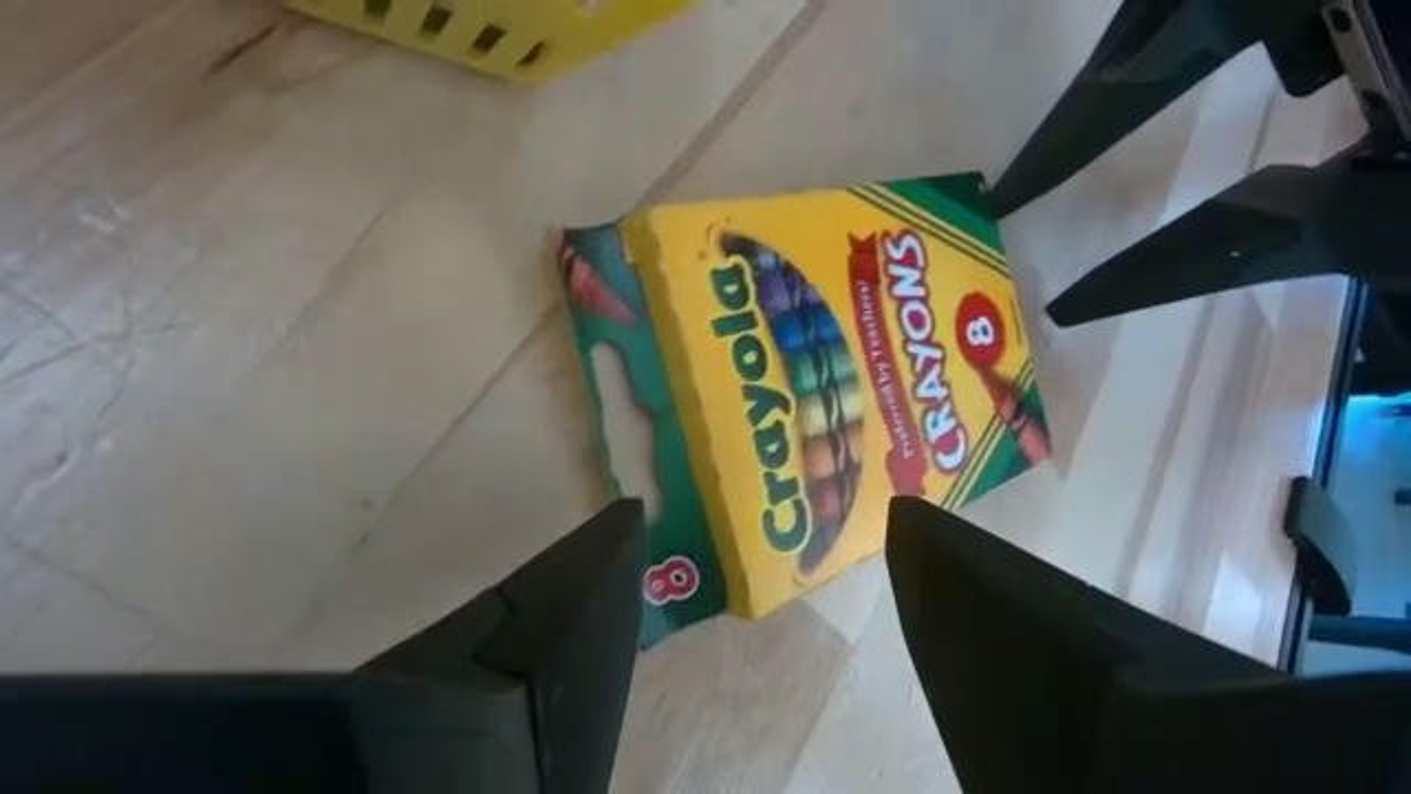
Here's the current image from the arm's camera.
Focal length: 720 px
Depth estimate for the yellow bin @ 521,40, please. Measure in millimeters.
104 mm
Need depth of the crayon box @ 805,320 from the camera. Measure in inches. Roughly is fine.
5 in
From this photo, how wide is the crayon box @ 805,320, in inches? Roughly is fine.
3 in
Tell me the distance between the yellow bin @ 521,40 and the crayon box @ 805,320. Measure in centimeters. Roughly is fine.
6 cm
